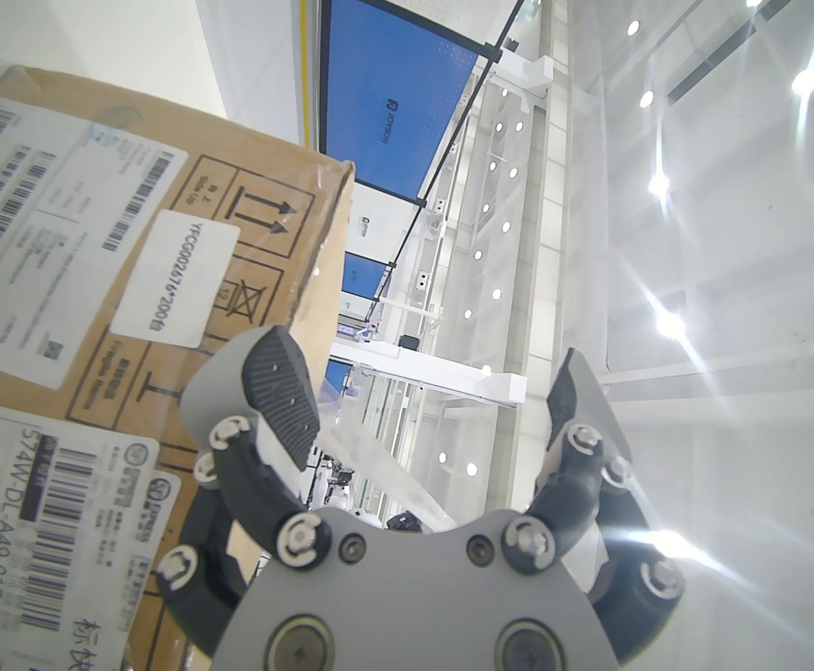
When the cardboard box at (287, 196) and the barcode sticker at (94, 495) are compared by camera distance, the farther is the cardboard box.
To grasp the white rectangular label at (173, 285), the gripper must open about 1.1 in.
